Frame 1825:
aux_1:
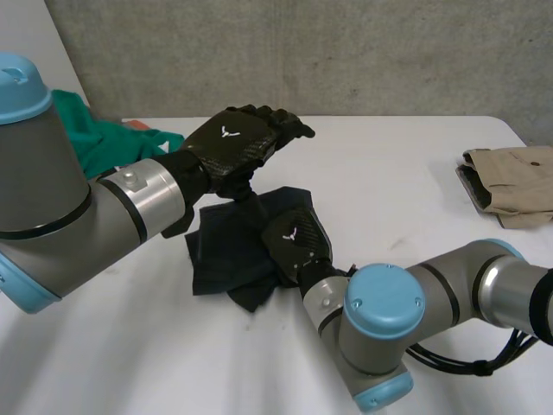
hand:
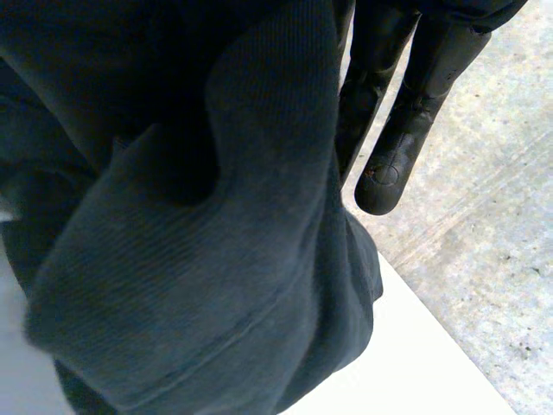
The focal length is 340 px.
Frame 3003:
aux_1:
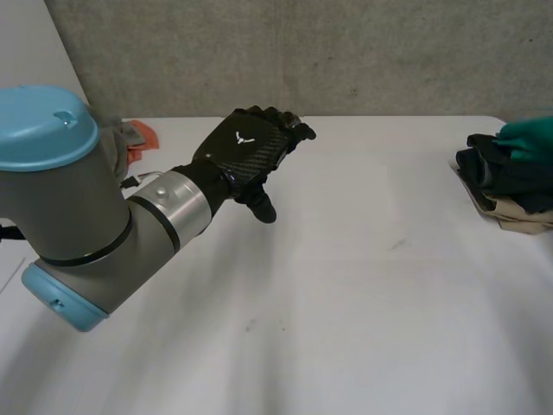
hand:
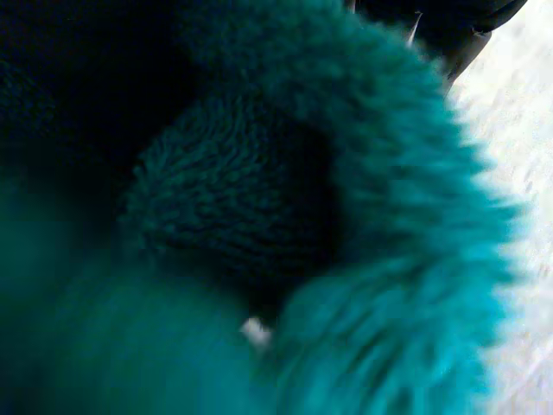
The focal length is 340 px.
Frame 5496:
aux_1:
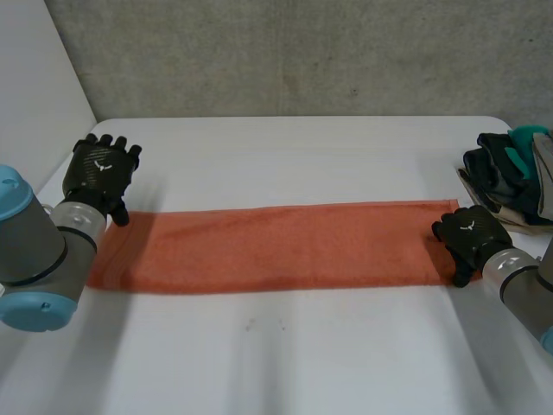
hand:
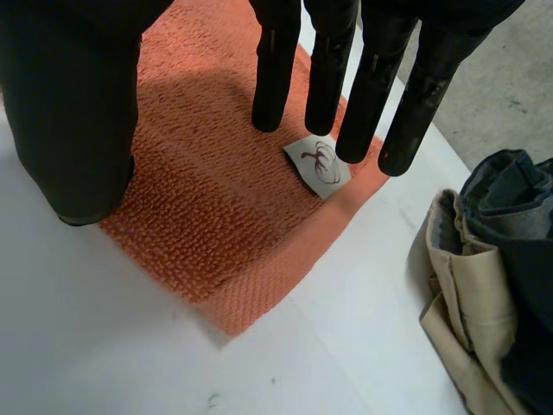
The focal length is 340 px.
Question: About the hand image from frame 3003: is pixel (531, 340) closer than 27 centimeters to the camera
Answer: nope

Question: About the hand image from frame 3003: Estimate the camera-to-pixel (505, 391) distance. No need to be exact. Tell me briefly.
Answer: The camera sees pixel (505, 391) at a depth of 58 centimeters.

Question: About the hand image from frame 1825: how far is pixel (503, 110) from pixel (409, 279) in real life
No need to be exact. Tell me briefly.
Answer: Taking depth into account, pixel (409, 279) and pixel (503, 110) are 33 centimeters apart.

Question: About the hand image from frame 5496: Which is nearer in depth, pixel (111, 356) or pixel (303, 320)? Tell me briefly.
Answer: Depth-wise, of pixel (111, 356) and pixel (303, 320), the nearer is pixel (111, 356).

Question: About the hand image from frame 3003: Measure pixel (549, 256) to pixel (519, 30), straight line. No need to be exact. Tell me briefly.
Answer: The segment joining pixel (549, 256) and pixel (519, 30) has a length of 38 centimeters.

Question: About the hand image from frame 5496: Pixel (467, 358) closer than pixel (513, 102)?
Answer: yep

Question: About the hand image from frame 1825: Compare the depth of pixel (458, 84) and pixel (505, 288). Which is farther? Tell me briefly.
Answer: Checking pixel (458, 84) against pixel (505, 288), the farther from the camera turns out to be pixel (458, 84).

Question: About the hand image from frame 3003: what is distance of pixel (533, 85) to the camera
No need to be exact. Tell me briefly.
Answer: Along the camera's viewing axis, pixel (533, 85) is 55 centimeters out.

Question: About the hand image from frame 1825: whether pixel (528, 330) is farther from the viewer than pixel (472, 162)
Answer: nope

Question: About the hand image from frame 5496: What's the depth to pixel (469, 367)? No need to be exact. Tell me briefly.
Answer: The distance from the camera to pixel (469, 367) is 18 centimeters.

